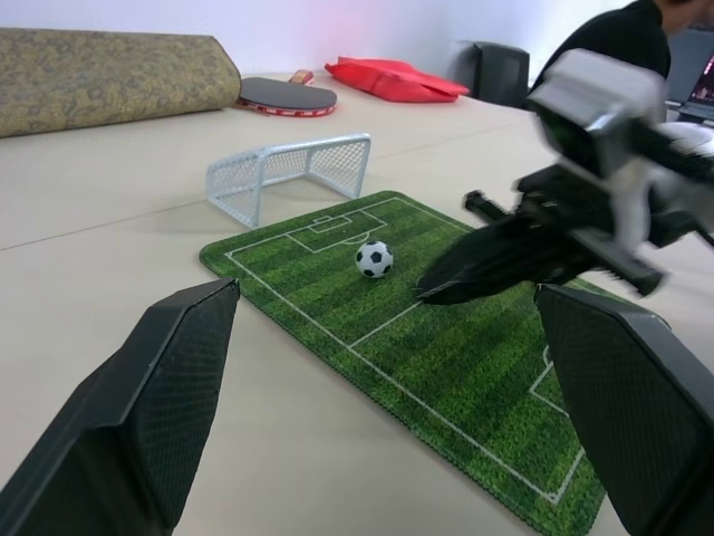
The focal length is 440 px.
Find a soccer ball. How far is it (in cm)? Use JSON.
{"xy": [375, 259], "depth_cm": 26.0}
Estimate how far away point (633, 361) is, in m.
0.066
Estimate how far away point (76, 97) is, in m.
0.413
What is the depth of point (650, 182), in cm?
22.2
